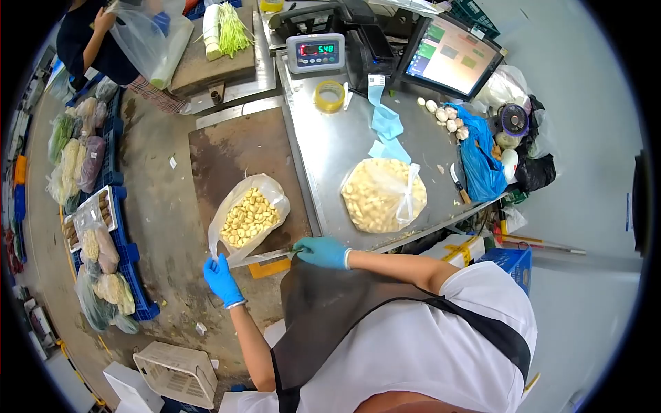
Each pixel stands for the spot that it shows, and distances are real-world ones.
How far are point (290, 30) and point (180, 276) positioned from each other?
166.2 centimetres

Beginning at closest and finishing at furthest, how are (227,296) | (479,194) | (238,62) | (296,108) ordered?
(227,296), (296,108), (479,194), (238,62)

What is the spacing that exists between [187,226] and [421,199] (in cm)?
147.6

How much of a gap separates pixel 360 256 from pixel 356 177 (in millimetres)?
249

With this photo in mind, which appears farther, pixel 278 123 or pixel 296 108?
pixel 278 123

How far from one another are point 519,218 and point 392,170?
1.933 m

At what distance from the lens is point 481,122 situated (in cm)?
71.6

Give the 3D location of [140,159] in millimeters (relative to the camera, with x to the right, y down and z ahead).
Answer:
(-1547, -379, 1221)

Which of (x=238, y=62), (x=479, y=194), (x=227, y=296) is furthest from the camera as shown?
(x=238, y=62)

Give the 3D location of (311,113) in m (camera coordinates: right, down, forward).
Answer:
(-0.048, -0.297, 0.652)

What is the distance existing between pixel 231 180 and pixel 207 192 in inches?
4.84

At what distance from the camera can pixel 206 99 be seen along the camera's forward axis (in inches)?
35.03

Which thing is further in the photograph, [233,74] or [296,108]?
[233,74]

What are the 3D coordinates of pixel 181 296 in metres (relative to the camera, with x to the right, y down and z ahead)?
(-1.126, 0.712, 1.245)

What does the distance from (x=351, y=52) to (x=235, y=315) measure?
34.45 inches

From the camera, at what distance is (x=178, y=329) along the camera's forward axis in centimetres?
119.9

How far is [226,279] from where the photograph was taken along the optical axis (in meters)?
0.436

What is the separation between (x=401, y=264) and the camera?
437mm

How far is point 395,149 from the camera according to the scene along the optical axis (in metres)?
0.703

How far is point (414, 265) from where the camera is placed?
0.428 m

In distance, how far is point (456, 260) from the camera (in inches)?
35.98

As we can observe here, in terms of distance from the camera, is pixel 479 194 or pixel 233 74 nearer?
pixel 479 194

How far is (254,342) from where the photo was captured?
37.5cm
